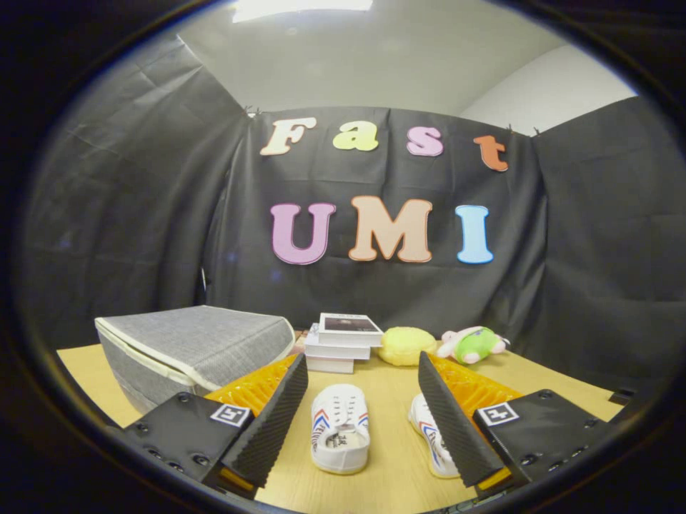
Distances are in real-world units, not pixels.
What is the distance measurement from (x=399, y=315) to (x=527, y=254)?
69.5cm

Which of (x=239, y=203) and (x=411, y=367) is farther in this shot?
(x=239, y=203)

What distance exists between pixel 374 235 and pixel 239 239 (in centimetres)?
59.7

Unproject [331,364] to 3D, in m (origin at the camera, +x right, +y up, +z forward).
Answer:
(-0.033, -0.294, 0.508)

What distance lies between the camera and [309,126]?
1.032 meters

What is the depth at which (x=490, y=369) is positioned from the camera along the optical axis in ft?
1.451

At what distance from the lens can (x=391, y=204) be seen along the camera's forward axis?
37.54 inches

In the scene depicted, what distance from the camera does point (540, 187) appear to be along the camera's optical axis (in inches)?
32.21

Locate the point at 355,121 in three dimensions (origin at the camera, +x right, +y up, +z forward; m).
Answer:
(0.041, 0.803, 1.012)

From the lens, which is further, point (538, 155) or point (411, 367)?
point (538, 155)

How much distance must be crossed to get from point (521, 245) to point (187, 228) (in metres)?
1.547

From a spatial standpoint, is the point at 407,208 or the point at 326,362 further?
the point at 407,208

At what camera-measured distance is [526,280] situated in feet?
2.730

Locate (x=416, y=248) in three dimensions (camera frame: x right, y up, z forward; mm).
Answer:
(299, 44, 928)

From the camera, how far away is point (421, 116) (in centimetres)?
97.8

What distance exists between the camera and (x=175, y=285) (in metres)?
0.868

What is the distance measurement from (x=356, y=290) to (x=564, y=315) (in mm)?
936

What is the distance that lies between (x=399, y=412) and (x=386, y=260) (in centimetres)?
68.9

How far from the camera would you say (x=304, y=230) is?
979 mm

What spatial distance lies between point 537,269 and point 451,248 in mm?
467

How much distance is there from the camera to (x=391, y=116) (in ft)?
3.270
